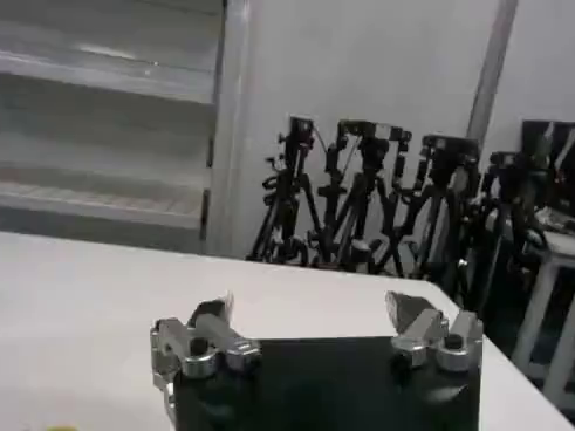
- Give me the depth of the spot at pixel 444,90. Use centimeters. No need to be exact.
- 165 centimeters.
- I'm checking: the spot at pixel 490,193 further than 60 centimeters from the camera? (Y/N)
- Y.
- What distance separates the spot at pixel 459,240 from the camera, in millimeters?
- 1273 millimeters.
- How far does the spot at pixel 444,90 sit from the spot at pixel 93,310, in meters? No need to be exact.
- 1.62 meters.
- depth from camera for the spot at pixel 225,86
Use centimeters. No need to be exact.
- 96 centimeters.
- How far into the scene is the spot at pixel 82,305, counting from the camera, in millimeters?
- 490 millimeters.
